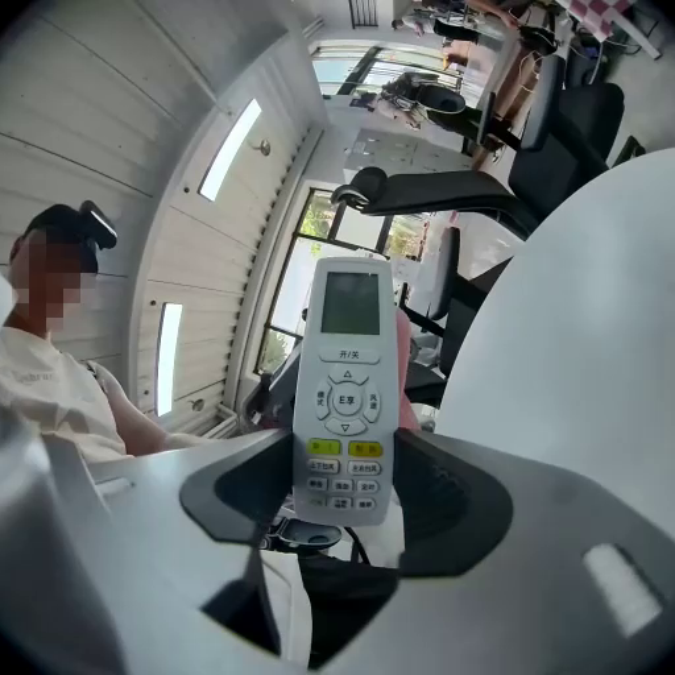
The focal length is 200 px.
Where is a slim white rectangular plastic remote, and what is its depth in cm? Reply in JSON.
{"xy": [348, 381], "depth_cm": 9.4}
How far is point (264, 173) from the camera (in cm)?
233.0
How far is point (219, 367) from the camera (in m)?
2.941
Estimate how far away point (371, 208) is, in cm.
57.6
